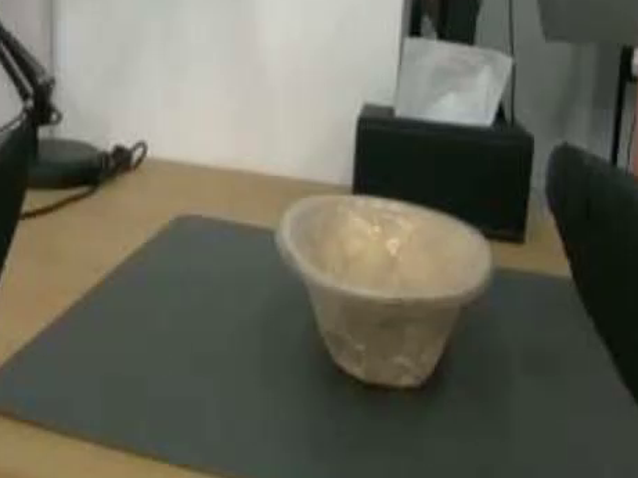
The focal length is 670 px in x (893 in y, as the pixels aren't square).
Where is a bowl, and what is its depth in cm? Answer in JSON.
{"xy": [389, 270], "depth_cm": 55.0}
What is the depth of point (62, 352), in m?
0.49
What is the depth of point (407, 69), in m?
0.83
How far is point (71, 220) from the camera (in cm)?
74.8
